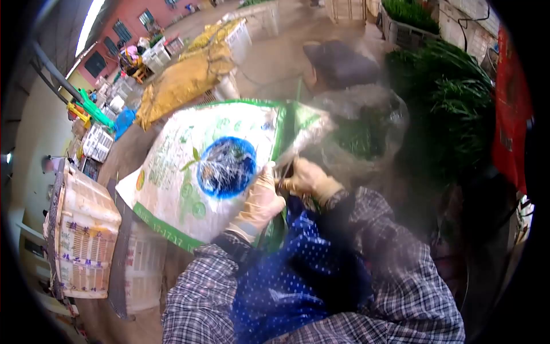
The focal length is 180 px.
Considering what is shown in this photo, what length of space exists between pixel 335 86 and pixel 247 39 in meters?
1.23

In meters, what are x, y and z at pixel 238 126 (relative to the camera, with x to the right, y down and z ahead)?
(-0.099, -0.108, 0.525)

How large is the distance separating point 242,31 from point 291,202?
160.4 cm

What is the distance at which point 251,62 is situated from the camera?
1.36 meters

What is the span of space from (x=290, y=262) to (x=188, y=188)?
0.35m

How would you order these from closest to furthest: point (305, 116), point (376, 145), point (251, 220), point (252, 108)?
point (251, 220) < point (305, 116) < point (252, 108) < point (376, 145)

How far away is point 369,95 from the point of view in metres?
0.72

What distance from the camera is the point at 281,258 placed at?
12.43 inches

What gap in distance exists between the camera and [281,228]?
1.422 ft

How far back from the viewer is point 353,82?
2.479ft

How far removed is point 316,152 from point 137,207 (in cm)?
82.4

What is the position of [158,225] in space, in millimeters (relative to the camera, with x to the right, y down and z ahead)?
(-376, 212, 477)

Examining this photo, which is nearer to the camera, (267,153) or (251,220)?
(251,220)

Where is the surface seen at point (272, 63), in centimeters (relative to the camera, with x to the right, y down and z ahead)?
(1.5, -81.5, 129.2)

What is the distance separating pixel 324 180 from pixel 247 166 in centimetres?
20.1

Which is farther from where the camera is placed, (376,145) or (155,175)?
(376,145)

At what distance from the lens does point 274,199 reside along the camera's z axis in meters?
0.35

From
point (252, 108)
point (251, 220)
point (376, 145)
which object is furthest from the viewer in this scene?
point (376, 145)

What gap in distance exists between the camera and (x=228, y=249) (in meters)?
0.27

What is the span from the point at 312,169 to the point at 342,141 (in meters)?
0.44

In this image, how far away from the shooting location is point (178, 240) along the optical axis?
0.44 m

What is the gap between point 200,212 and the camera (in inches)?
17.36
